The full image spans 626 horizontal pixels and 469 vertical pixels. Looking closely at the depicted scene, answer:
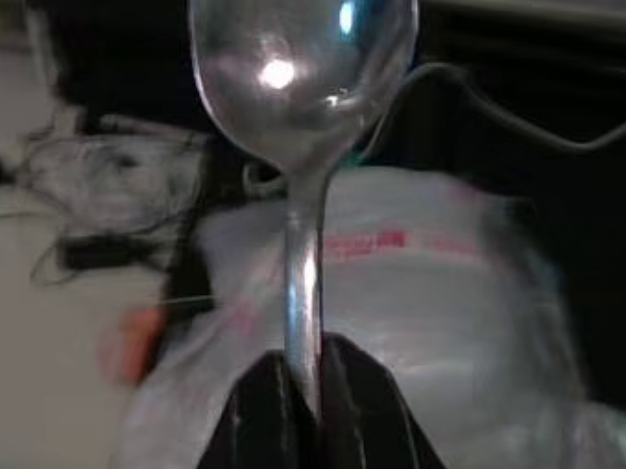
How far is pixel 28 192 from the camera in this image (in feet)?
3.944

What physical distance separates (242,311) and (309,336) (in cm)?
81.3

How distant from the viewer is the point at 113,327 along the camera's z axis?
1.047 m

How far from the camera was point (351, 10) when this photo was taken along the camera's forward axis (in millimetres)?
132

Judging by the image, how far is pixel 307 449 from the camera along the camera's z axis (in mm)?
88

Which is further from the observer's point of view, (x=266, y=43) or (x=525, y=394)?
(x=525, y=394)

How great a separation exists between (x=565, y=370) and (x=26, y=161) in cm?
89.2

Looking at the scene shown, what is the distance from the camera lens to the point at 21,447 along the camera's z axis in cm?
92.4

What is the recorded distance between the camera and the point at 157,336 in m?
1.024

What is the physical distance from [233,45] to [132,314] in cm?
96.5

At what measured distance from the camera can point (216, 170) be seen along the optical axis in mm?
1212

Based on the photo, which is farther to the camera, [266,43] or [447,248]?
[447,248]

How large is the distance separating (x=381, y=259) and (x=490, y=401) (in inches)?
7.03

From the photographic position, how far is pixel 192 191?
1194 millimetres

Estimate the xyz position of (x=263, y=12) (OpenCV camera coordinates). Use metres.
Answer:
(-0.009, -0.039, 0.136)

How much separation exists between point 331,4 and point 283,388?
0.071 m

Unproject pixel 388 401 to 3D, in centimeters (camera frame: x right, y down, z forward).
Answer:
(0.9, 1.9, 8.8)

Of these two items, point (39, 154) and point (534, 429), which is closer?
point (534, 429)

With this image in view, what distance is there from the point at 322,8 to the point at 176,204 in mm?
1067

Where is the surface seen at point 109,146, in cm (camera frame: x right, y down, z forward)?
(-34.0, -14.6, 126.4)

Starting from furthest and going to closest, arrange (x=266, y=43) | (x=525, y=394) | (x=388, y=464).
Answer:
(x=525, y=394), (x=266, y=43), (x=388, y=464)

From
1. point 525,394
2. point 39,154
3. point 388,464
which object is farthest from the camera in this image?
point 39,154

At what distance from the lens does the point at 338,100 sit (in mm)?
130
